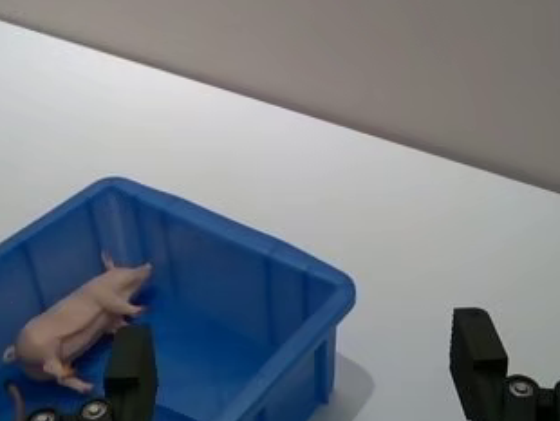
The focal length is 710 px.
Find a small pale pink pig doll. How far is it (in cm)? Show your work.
Pixel: (46, 346)
Edges: (42, 378), (115, 264)
Size in pixels = √((115 - 42)² + (378 - 264)²) = 135 px
True size ≈ 7.9 cm
Distance from the camera = focal length × true size / size in pixels = 710 × 7.9 / 135 = 41.5 cm
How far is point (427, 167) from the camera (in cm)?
54.9
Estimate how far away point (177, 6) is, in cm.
66.7
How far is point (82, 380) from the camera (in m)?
0.382
